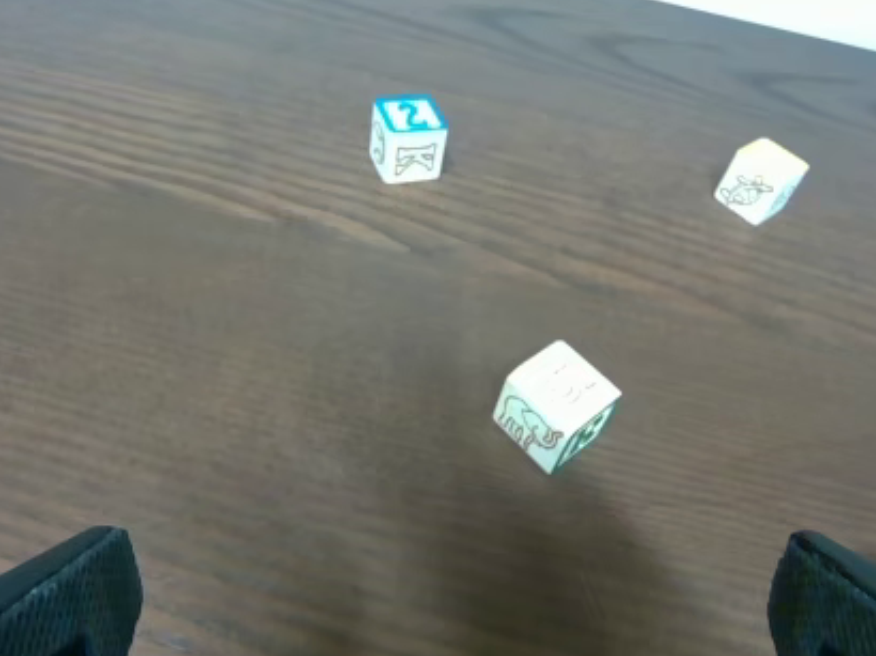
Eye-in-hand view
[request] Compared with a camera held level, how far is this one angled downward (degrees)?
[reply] roughly 49 deg
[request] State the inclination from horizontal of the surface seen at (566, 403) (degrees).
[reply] roughly 3 deg
